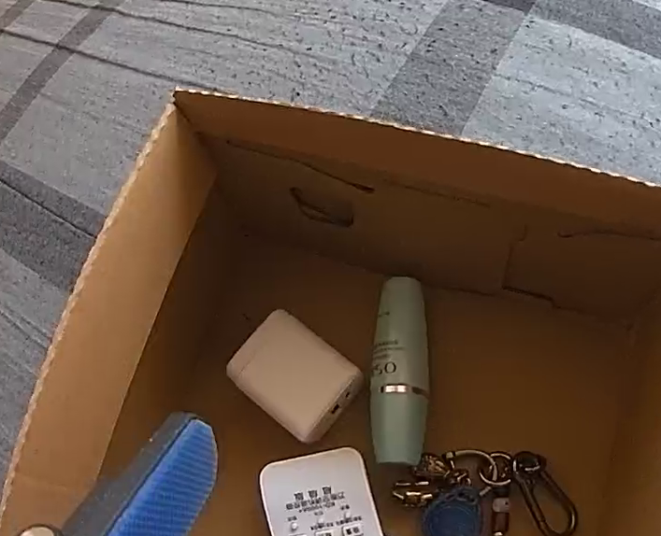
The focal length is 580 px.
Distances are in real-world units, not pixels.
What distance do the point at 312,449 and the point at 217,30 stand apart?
11.97 inches

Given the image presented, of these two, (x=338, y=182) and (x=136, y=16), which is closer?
(x=338, y=182)

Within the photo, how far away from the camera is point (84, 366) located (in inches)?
7.77

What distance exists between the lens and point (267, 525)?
25.4cm

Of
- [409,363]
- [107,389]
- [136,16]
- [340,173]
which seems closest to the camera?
[107,389]

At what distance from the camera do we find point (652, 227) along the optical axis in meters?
0.179

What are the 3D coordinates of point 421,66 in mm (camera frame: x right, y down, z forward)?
(55, -129, 349)

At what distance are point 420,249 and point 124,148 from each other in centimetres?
22.1

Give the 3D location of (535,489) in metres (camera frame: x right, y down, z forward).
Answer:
(0.089, 0.103, 0.237)

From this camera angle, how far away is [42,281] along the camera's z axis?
332 millimetres

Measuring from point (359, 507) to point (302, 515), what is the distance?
0.025 meters

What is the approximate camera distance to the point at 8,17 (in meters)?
0.465

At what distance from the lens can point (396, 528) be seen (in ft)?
0.792

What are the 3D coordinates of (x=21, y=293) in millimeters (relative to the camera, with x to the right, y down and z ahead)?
(-200, 17, 332)

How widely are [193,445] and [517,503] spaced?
181 millimetres

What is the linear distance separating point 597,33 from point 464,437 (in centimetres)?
28.3

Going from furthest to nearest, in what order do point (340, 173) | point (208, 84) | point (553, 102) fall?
point (208, 84) > point (553, 102) > point (340, 173)

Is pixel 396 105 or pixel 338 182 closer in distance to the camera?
pixel 338 182

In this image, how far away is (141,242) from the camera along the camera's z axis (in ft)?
0.712

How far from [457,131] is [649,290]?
15.0cm

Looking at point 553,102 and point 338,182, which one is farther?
point 553,102

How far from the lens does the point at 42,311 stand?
0.323 meters

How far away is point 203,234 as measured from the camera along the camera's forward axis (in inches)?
10.42
